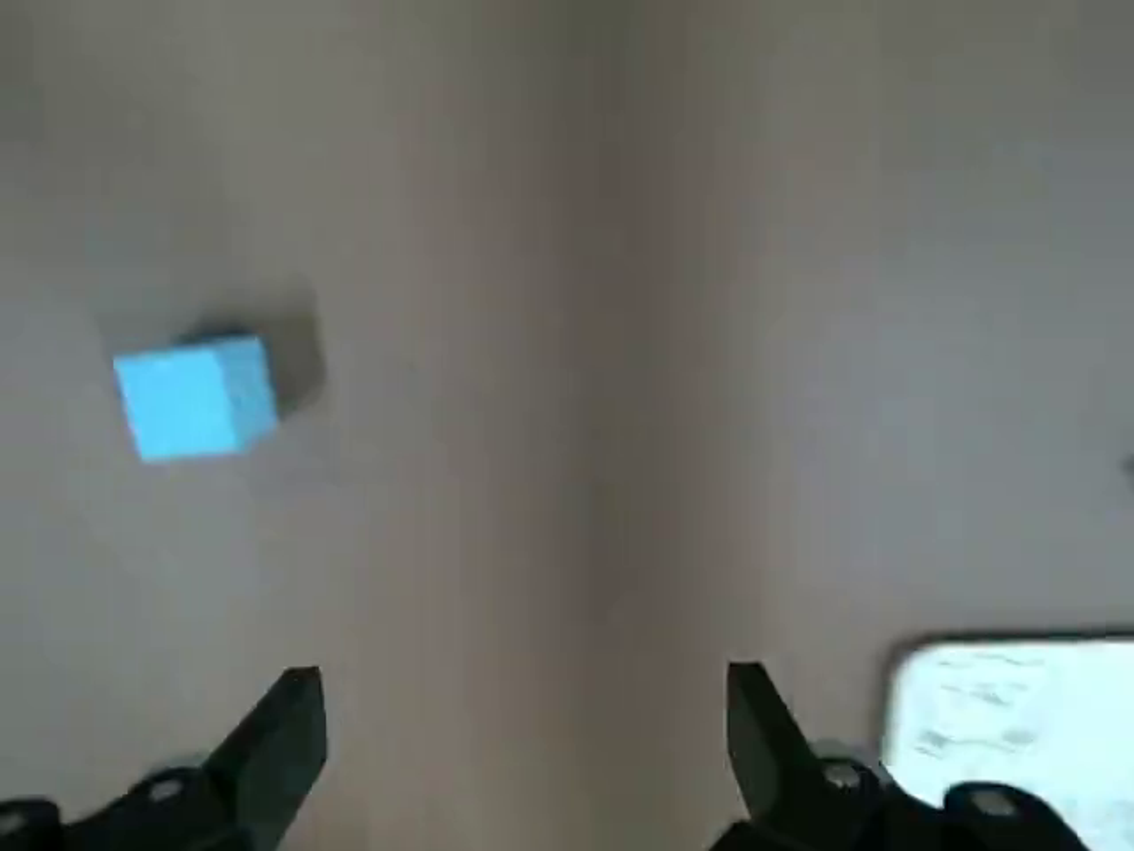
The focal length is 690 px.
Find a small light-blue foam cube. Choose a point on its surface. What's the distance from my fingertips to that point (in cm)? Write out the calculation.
Where the fingertips would meet: at (531, 669), depth: about 15.6 cm
Small light-blue foam cube: at (199, 399), depth: about 36.6 cm
Forward = object depth - fingertip depth = 36.6 - 15.6 = 21.0 cm
Right of the fingertips: about -19.0 cm
Down from the fingertips: about -7.0 cm
Distance = sqrt(forward^2 + right^2 + down^2) = sqrt(21.0^2 + (-19.0)^2 + (-7.0)^2) = 29.2 cm
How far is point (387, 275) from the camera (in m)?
0.414
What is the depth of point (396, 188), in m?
0.401
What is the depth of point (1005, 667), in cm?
48.6
